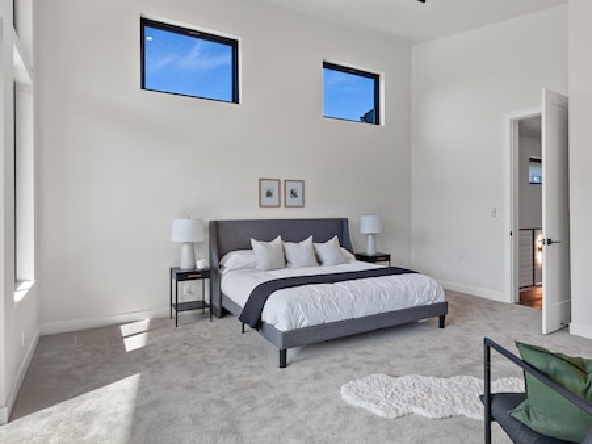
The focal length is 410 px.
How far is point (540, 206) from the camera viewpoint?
6.95m

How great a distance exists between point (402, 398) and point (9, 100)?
3.22m

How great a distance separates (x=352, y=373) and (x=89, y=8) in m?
4.33

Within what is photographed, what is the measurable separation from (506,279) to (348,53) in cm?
382

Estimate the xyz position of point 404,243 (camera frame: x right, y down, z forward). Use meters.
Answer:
(1.76, 0.34, 6.50)

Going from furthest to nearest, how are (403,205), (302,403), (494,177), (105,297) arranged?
1. (403,205)
2. (494,177)
3. (105,297)
4. (302,403)

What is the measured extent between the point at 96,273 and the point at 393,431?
133 inches

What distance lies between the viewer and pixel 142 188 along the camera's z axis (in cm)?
460

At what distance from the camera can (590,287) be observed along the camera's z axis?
12.7 feet

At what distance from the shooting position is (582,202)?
388 cm

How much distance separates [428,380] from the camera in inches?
116

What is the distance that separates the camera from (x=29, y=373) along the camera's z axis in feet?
10.8

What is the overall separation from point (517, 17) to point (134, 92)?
4.80 meters

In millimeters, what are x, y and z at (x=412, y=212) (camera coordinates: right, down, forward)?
(1903, -165, 6543)

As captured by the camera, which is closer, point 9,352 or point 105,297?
point 9,352

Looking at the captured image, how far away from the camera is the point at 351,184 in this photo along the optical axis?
19.7ft

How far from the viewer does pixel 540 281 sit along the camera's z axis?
6.59 metres

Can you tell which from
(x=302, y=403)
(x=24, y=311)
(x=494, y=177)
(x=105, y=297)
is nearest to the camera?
(x=302, y=403)

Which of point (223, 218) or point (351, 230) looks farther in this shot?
point (351, 230)

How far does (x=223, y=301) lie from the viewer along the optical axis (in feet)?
15.0

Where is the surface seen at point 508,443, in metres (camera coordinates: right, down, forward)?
(1.14, 1.18, 2.16)

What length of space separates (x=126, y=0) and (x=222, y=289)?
3.24 m

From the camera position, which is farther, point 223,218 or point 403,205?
point 403,205
